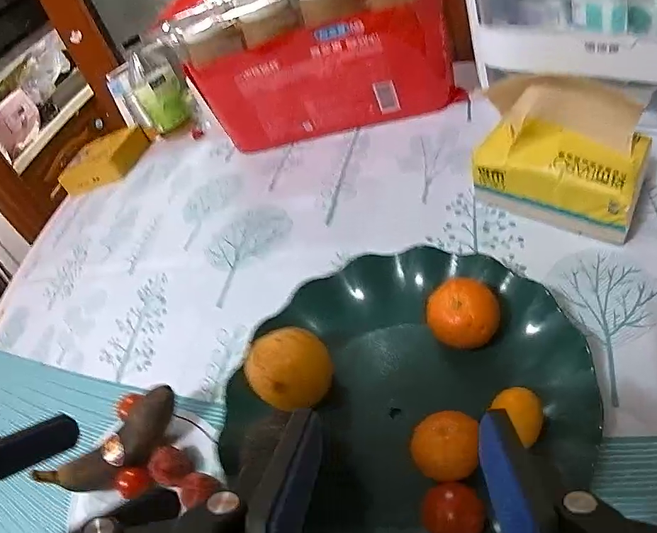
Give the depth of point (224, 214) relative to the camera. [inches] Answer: around 18.6 in
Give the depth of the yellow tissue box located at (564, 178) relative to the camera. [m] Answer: around 0.274 m
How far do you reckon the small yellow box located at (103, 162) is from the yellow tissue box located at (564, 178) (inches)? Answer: around 26.8 in
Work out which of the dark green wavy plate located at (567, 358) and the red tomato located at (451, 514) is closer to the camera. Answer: the red tomato
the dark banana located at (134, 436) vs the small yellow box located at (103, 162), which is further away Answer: the small yellow box
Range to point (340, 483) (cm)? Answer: around 23.9 cm
